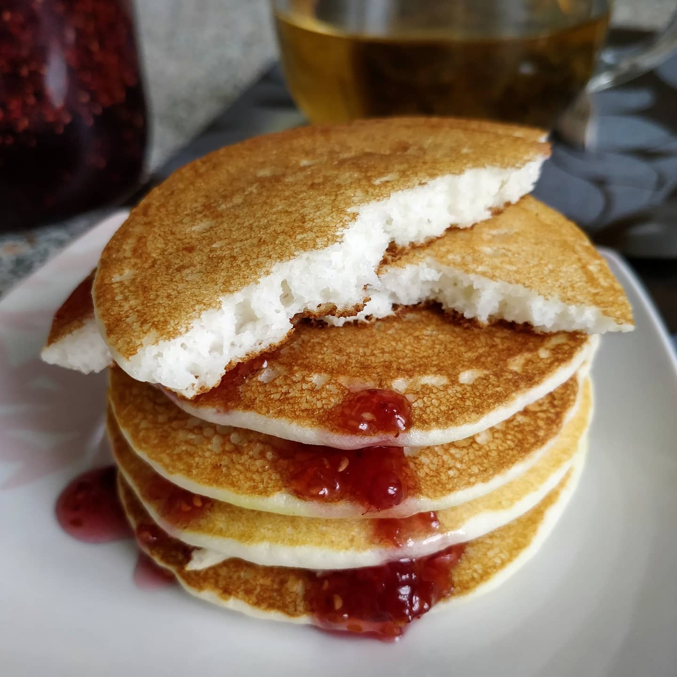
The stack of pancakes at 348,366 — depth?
202mm
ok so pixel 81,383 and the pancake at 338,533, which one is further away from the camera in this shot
pixel 81,383
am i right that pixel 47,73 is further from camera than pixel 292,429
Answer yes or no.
yes
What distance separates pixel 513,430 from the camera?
207mm
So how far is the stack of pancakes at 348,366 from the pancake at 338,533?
32mm
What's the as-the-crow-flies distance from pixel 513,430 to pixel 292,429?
47mm
